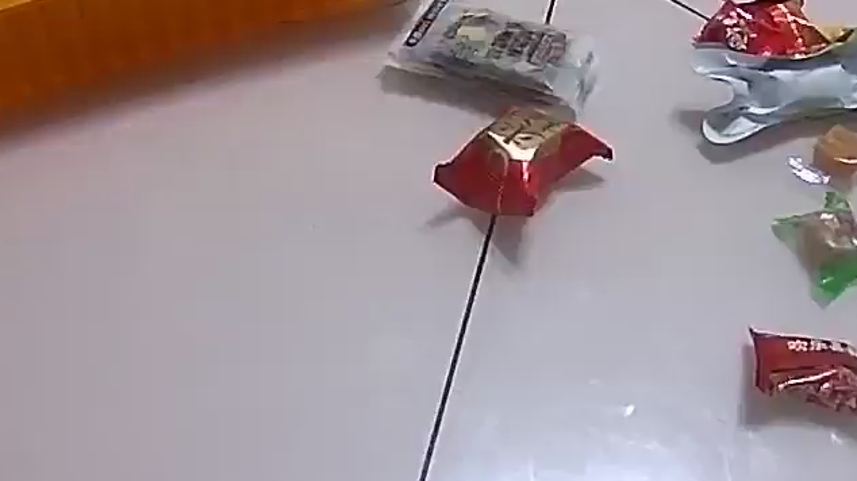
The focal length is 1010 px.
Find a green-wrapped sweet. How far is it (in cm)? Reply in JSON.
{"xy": [829, 243], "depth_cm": 38.2}
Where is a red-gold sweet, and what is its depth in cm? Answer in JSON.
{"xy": [522, 162], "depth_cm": 37.4}
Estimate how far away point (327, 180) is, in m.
0.410
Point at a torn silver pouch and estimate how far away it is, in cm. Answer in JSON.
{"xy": [799, 85], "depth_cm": 43.0}
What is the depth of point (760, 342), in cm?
35.5
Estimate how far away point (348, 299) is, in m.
0.373
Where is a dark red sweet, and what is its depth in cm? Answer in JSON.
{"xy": [815, 374], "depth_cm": 34.3}
